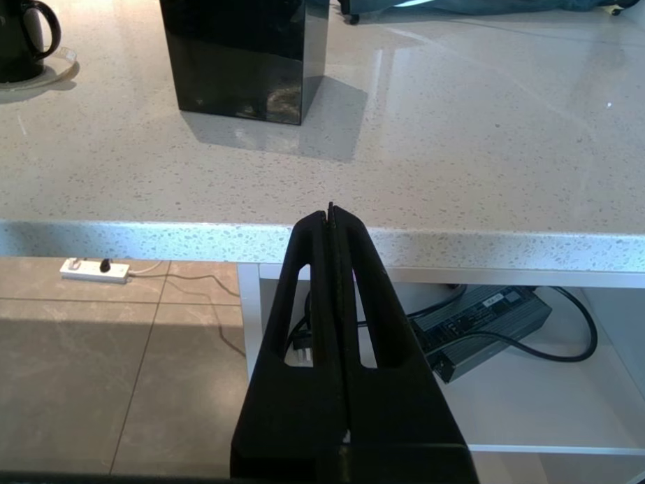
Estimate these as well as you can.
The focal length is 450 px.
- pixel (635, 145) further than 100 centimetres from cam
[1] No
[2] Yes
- [1]
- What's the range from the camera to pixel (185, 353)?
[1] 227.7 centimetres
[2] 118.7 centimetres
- [2]
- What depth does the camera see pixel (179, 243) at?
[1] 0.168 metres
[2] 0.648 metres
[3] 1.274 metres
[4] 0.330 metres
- [4]
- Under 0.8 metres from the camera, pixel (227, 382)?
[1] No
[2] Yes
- [1]
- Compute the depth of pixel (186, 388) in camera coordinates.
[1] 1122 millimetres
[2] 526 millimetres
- [1]
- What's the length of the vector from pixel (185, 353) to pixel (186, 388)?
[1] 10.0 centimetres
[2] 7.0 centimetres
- [1]
